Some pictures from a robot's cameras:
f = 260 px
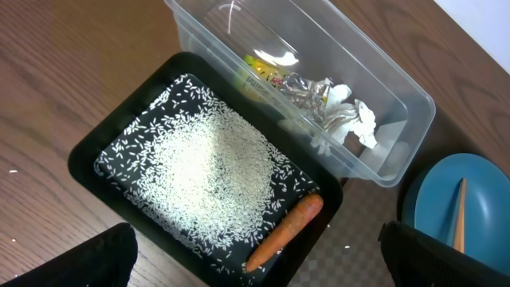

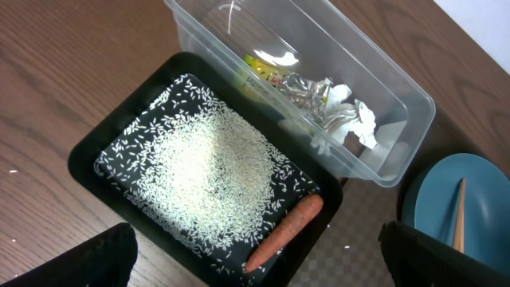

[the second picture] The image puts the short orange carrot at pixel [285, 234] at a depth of 315 mm.
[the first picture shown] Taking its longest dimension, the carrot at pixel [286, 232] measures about 129 mm.
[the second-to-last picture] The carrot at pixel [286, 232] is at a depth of 315 mm.
